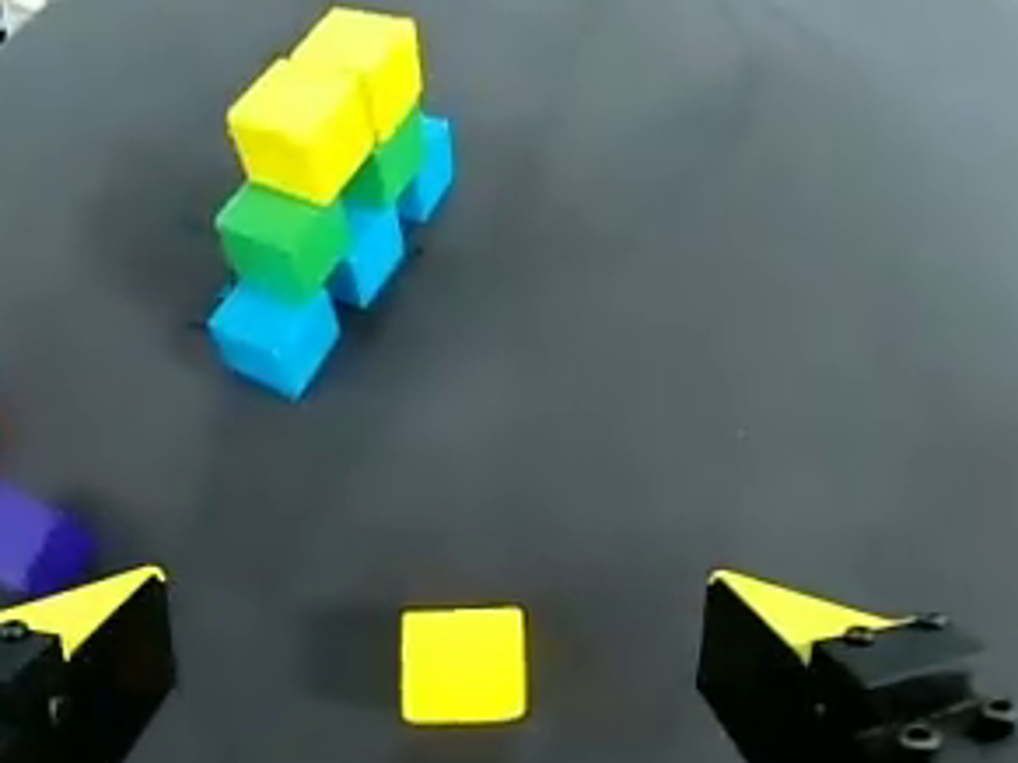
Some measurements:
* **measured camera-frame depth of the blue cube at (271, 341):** 236 mm
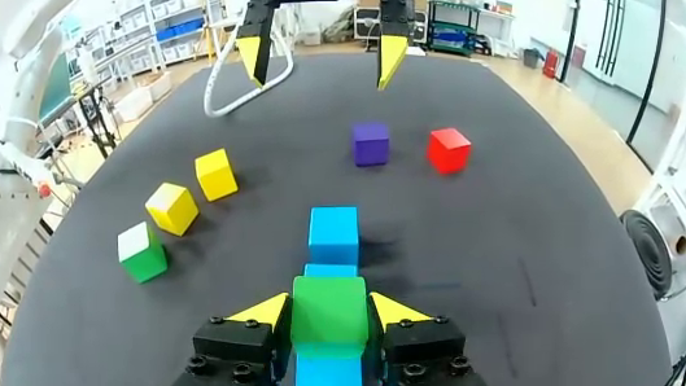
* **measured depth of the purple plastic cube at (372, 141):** 241 mm
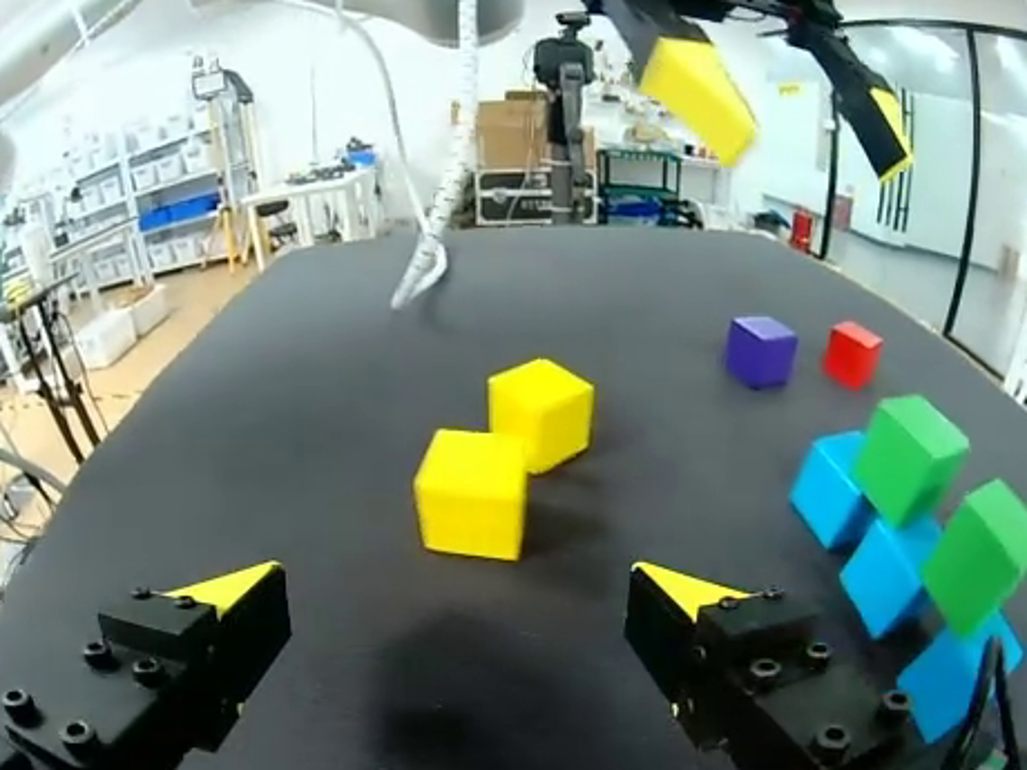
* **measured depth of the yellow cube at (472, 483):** 137 mm
